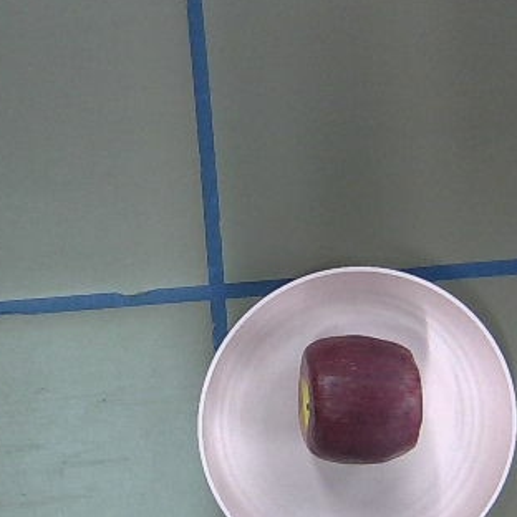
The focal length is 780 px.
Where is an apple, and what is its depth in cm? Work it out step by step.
Location: (358, 381)
Opposite edges: (360, 335), (360, 463)
Span in the image = 463 - 335 = 128 px
Actual span ≈ 7.3 cm
Depth = focal length · actual span / span in the image = 780 · 7.3 / 128 = 44.5 cm
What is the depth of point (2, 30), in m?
0.472
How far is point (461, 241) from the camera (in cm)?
48.9
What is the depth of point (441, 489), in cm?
50.0
